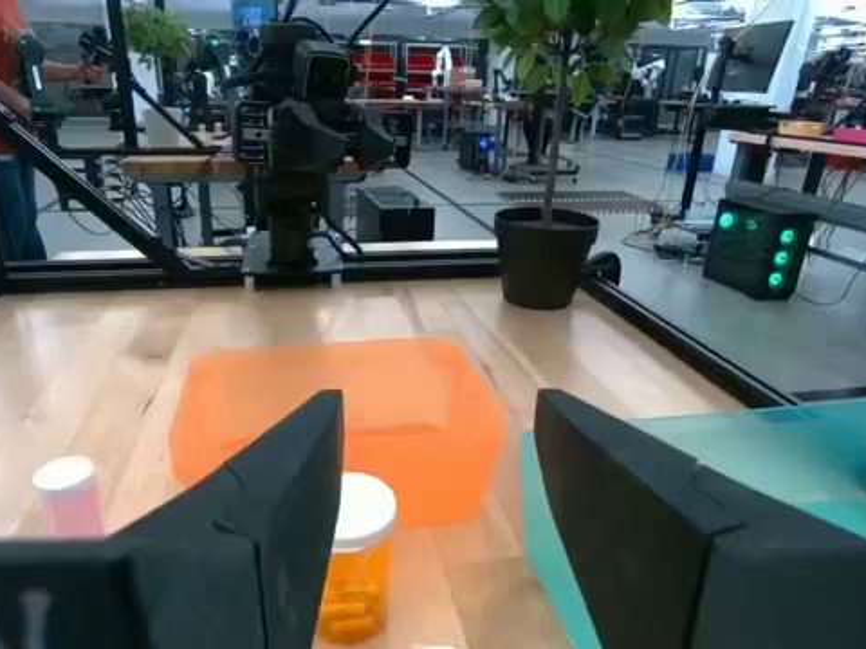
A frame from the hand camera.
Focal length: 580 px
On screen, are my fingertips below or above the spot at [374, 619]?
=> The fingertips appear above the spot at [374, 619] in the image.
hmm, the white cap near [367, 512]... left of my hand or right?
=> In this image, the white cap near [367, 512] sits on the gripper's left.
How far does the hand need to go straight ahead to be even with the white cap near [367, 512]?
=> Only counting the approach direction, the white cap near [367, 512] is forward of the fingertip plane by 11.4 cm.
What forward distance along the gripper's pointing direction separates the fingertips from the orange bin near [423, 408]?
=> The approach-axis offset between the TCP and the orange bin is 29.8 cm.
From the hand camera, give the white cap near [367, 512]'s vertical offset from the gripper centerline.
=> In gripper coordinates, the vertical delta from the gripper's pointing axis to the white cap near [367, 512] is 11.2 cm down.
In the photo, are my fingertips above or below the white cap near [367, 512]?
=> In the photo, the fingertips are above the white cap near [367, 512].
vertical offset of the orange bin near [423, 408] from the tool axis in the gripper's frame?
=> The TCP, moving up or down in gripper coordinates to center on the orange bin near [423, 408], needs to go 16.1 cm down.
